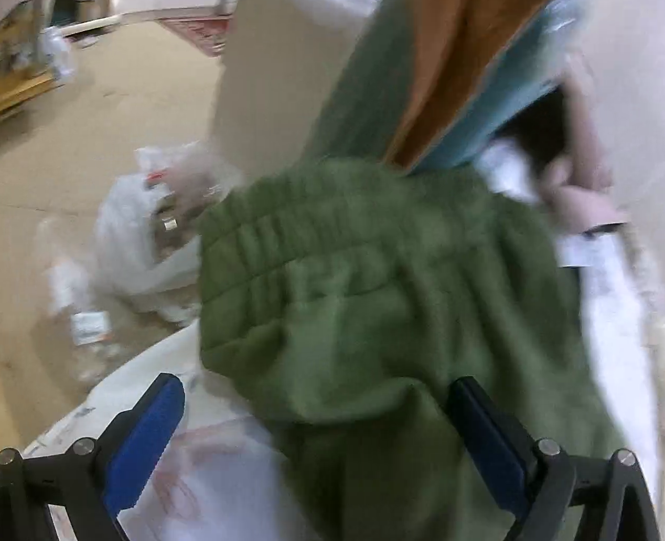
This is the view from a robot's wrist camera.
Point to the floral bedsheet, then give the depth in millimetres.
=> x=218, y=517, 86 millimeters
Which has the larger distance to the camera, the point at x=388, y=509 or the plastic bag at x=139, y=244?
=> the plastic bag at x=139, y=244
